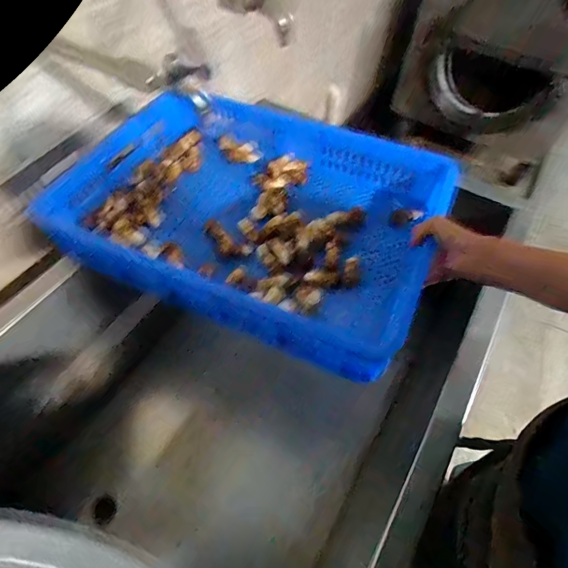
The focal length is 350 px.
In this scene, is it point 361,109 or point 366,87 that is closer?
point 366,87

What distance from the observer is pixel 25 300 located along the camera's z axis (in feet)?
2.184

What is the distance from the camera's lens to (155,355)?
0.791 metres

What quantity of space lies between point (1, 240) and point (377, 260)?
0.714 meters

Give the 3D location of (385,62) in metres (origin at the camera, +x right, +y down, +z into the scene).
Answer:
(0.354, -0.775, 1.236)

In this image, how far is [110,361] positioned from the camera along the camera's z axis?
0.761 m

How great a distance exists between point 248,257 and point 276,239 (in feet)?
0.184

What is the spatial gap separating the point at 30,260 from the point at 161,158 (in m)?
0.345

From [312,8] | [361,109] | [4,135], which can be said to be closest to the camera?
[4,135]

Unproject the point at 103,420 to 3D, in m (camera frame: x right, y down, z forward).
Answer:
(-0.382, 0.289, 0.745)

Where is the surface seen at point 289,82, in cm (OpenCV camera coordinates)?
(1.9, -69.8, 122.3)

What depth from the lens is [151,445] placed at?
0.779 m

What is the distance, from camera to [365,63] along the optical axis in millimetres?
1307

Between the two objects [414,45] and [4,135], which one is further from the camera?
[414,45]

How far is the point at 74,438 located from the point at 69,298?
28.3cm

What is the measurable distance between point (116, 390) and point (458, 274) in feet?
2.319

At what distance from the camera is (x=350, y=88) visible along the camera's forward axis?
1.454 metres

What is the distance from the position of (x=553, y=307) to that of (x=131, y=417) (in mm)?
788

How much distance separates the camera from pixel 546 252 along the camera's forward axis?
41.3 cm

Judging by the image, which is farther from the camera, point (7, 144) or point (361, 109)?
point (361, 109)

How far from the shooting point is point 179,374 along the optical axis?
80.6cm

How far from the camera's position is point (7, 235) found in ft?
2.259

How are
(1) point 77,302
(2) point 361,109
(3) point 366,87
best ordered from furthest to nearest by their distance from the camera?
(2) point 361,109 > (3) point 366,87 > (1) point 77,302
